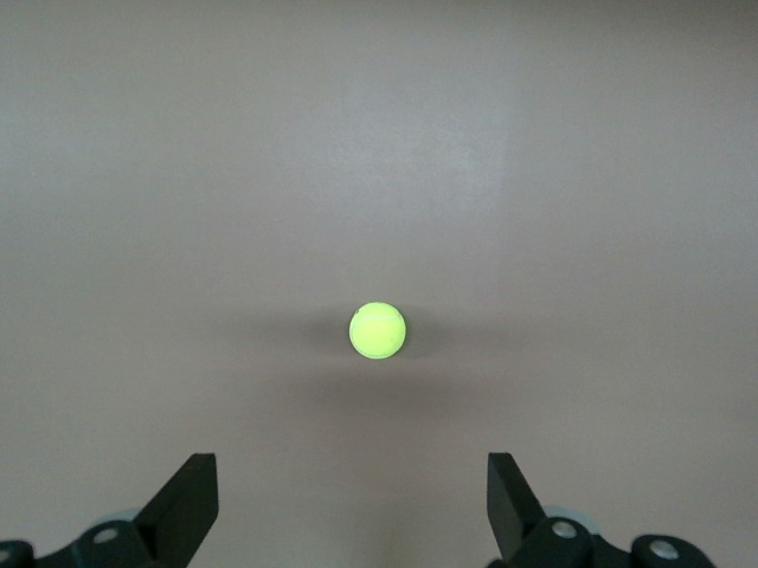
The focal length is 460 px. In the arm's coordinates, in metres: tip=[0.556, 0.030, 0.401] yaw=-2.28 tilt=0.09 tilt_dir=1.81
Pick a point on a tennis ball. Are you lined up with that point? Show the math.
Tennis ball: pixel (377, 324)
Spot straight below the gripper: (391, 287)
Offset right in the picture: about -0.010 m
Offset up in the picture: about -0.018 m
Picture right, in the arm's axes = (cos(yaw), sin(yaw)) = (cos(-2.28), sin(-2.28)) = (-0.651, -0.759)
Picture up, in the arm's axes = (-sin(yaw), cos(yaw)) = (0.759, -0.651)
Move = offset right * picture right + offset up * picture up = -0.010 * (-0.651, -0.759) + (-0.018) * (0.759, -0.651) = (-0.007, 0.019) m
Target = tip + move = (0.556, 0.030) + (-0.007, 0.019) = (0.549, 0.049) m
Distance to move = sqrt((-0.007)^2 + 0.019^2) = 0.02025 m
Lined up (within 0.02 m)? 0.02025 >= 0.02, so no
